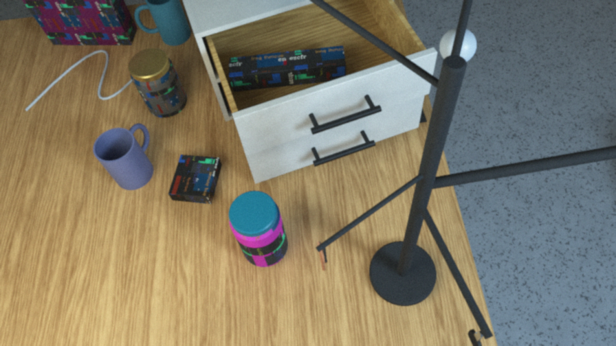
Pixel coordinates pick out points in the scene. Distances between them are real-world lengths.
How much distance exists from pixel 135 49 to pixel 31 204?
15.92 inches

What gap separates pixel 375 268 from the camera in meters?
0.800

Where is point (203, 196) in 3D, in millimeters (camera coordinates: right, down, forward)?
(-183, 42, 877)

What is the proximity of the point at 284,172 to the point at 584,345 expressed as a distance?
1.264 meters

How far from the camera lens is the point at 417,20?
2.375 m

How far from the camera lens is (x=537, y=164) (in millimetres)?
516

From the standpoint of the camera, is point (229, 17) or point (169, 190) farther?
point (169, 190)

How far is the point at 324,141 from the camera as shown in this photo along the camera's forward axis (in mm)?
865

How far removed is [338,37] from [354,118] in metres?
0.230

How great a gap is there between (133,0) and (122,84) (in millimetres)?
1772

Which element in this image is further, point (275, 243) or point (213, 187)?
point (213, 187)

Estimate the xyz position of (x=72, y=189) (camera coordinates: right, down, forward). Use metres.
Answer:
(-0.440, 0.031, 0.937)

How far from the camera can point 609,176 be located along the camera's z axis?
1878 mm

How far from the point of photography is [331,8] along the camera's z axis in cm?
43.0

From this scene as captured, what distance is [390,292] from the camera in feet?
2.553

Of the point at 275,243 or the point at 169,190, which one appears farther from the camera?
the point at 169,190

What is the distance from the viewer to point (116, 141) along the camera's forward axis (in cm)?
90.6
